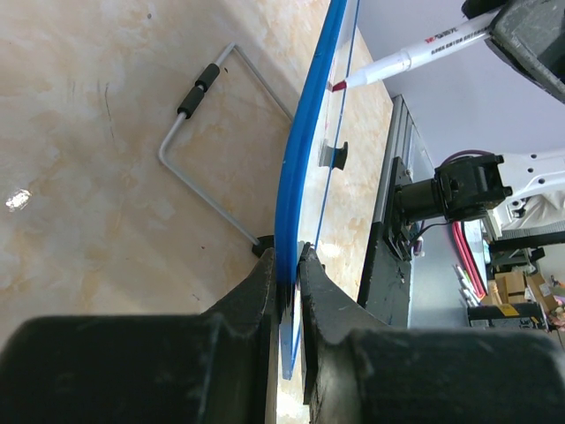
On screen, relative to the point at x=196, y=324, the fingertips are higher.
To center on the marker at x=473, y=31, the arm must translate right.
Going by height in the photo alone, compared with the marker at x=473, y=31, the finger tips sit lower.
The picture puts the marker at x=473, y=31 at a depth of 15.0cm.
